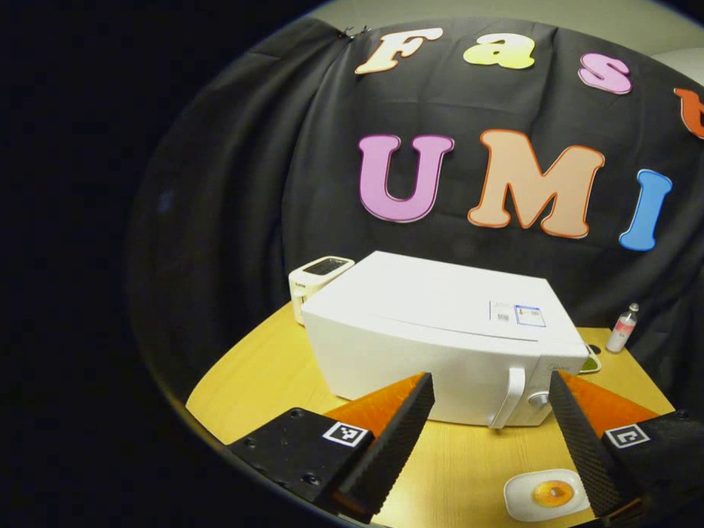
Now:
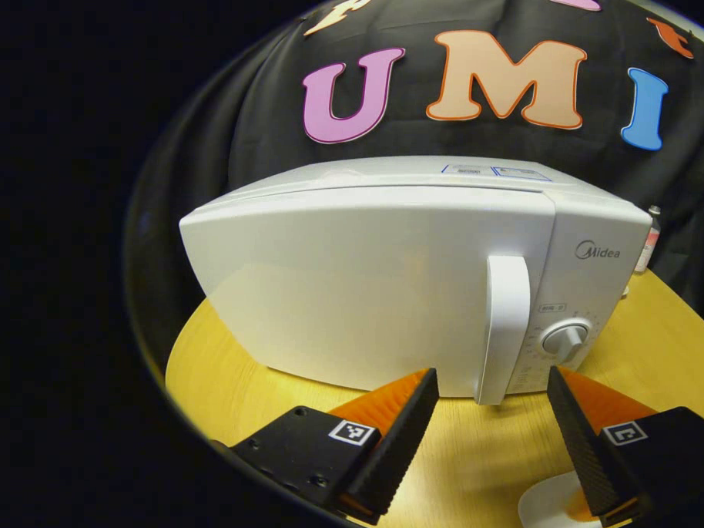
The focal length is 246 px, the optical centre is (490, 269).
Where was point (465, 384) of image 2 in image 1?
[484, 418]
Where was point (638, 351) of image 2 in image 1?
hidden
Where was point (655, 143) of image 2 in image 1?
[649, 244]
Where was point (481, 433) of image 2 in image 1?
[487, 445]
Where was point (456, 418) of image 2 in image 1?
[472, 435]
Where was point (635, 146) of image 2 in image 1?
[630, 249]
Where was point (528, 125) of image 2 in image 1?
[545, 233]
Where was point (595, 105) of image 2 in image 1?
[602, 212]
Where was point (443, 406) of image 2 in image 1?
[463, 432]
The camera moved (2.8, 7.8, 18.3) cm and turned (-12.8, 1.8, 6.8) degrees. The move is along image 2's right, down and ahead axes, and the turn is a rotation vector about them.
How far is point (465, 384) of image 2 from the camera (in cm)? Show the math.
In image 1: (484, 418)
Lens distortion: too large to triangulate
Estimated depth ≈ 21.1 cm
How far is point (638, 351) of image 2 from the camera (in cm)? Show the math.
In image 1: hidden, so can't triangulate
Estimated depth ≈ 31.1 cm
